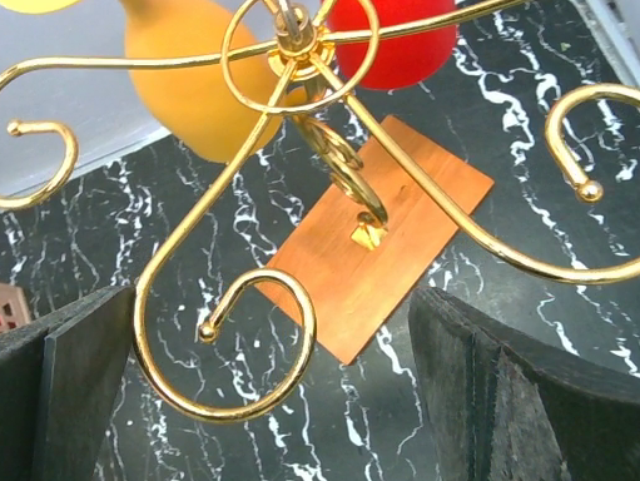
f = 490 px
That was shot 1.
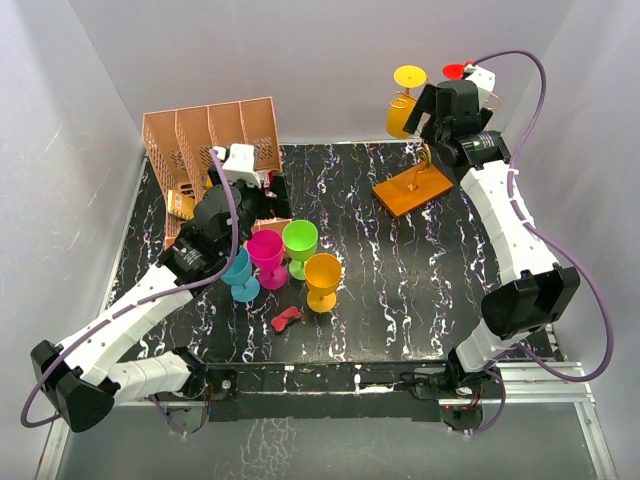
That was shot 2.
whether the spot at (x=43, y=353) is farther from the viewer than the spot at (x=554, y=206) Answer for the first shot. No.
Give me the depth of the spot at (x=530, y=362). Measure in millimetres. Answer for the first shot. 85
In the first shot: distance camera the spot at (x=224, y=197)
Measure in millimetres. 522
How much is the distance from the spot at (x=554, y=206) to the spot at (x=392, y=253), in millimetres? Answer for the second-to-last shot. 151
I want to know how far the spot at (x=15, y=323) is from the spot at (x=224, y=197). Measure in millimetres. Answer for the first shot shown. 267
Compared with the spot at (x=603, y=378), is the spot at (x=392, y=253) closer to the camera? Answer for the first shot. No.
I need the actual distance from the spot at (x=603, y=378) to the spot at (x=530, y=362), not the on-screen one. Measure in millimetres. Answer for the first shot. 11
